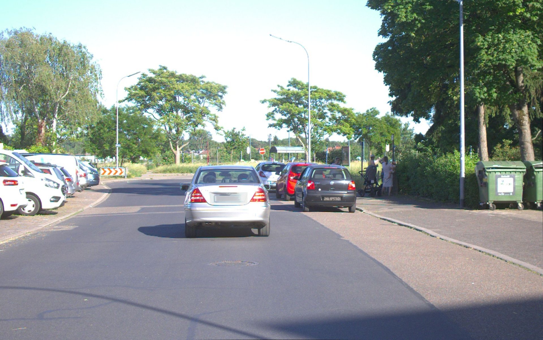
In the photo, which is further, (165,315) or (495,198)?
(495,198)

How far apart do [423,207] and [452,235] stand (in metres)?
9.72

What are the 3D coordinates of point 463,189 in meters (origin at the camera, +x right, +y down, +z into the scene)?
(6.17, 0.71, 30.87)

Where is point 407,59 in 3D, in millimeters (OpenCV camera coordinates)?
(4854, -3737, 34250)

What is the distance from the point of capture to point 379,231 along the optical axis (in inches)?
843

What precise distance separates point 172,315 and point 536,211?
65.7 ft

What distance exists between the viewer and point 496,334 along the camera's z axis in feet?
28.1

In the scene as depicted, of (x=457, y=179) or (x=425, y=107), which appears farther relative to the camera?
(x=425, y=107)

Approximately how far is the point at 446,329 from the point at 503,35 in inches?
901

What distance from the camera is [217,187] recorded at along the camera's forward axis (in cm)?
1808

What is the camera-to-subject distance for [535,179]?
28.6 m

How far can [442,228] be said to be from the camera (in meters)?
22.4

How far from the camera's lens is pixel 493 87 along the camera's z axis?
3255cm

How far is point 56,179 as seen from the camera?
29.0 metres

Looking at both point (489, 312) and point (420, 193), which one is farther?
point (420, 193)

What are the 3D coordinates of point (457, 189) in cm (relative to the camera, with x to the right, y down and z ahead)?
(614, 73, 3174)

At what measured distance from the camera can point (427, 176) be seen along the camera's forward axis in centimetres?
3595

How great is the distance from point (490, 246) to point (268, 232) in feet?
13.9

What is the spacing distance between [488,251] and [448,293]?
608 cm

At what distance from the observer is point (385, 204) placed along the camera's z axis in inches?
1300

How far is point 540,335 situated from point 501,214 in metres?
18.4

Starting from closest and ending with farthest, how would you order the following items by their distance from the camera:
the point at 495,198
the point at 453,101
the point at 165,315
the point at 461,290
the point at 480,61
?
the point at 165,315 < the point at 461,290 < the point at 495,198 < the point at 480,61 < the point at 453,101

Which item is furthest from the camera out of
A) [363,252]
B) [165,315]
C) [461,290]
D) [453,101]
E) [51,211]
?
[453,101]
